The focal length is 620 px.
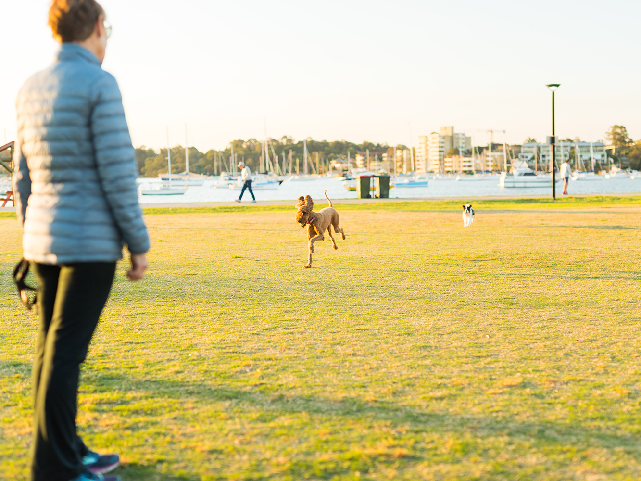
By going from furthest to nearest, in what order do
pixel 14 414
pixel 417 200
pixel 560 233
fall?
pixel 417 200
pixel 560 233
pixel 14 414

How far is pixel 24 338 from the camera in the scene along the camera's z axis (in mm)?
5015

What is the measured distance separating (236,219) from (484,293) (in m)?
13.2

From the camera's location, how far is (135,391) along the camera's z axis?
3691 millimetres

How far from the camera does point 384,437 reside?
2961mm

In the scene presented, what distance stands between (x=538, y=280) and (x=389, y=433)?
518 cm

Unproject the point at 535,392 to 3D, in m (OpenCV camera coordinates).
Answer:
(1.24, 0.88, 3.58)

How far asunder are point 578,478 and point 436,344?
2190mm

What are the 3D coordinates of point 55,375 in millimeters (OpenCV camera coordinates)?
(-1037, 529, 2427)

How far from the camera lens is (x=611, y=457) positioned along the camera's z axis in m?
2.71

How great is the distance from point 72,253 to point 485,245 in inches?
389

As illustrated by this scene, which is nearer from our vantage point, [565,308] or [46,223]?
[46,223]

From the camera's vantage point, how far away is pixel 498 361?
4.23 metres

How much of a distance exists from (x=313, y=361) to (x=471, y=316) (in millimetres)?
1988

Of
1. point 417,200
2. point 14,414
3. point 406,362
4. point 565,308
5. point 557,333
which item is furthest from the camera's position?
point 417,200

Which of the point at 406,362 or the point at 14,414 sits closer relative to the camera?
the point at 14,414

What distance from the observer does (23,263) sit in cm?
279

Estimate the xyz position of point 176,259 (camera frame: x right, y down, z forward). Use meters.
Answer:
(-2.34, 0.31, 10.07)

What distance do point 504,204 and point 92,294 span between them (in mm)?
23214

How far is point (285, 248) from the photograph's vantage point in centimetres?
1138

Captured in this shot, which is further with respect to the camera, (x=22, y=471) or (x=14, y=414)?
(x=14, y=414)

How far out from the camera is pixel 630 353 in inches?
172

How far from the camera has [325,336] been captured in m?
4.98
